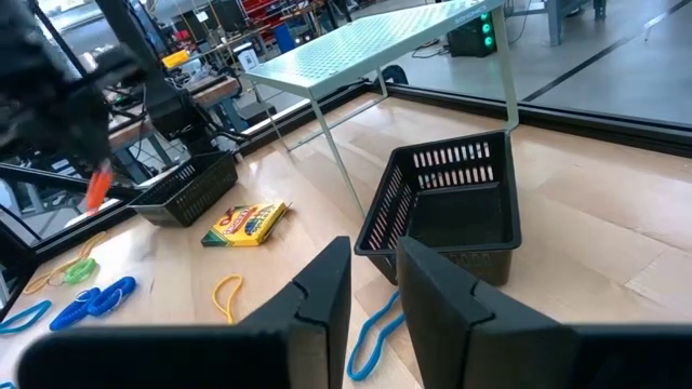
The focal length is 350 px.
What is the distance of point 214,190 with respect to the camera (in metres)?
0.568

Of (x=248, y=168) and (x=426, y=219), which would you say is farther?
(x=248, y=168)

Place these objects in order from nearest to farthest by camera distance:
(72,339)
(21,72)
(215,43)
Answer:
(72,339) → (21,72) → (215,43)

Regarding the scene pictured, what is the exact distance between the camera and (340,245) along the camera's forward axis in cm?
9.5

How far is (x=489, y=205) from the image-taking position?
1.063 ft

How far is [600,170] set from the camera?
31.3 cm

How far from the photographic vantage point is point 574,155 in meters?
0.343

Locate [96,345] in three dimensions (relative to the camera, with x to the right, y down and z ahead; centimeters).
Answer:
(-2.5, 1.5, 3.5)

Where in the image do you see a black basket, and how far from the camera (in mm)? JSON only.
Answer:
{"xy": [449, 211], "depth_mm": 339}

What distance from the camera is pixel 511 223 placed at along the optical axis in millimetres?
225

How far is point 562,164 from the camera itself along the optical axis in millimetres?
337

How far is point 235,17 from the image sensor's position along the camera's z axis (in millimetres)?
3569

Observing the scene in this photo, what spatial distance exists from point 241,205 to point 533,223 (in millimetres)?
364

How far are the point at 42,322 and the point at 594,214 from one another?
632 millimetres

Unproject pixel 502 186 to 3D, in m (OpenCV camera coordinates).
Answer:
(0.151, -0.007, 0.334)

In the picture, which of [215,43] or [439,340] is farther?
[215,43]

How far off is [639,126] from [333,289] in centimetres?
37.2

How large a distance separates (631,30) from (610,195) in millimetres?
3265
